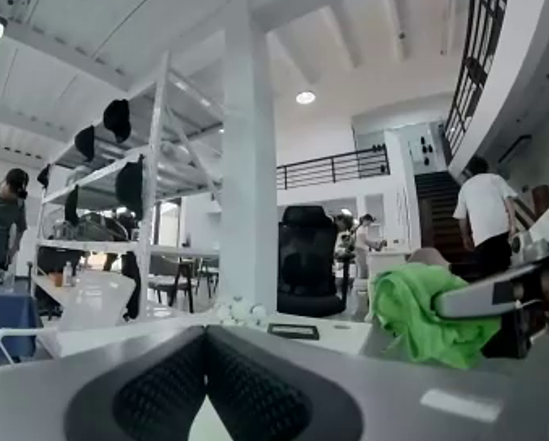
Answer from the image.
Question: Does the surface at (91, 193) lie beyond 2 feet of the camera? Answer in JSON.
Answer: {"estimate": true}

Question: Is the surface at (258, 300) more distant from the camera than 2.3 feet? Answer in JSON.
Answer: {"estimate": true}

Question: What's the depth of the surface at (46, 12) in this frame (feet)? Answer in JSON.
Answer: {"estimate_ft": 3.4}

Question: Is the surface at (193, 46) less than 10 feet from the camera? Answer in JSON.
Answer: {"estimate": true}

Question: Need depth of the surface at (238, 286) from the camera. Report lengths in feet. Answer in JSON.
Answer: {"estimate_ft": 3.8}

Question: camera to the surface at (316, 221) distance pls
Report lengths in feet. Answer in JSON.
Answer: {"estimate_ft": 6.7}

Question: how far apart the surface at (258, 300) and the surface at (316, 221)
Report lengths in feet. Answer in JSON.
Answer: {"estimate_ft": 3.5}

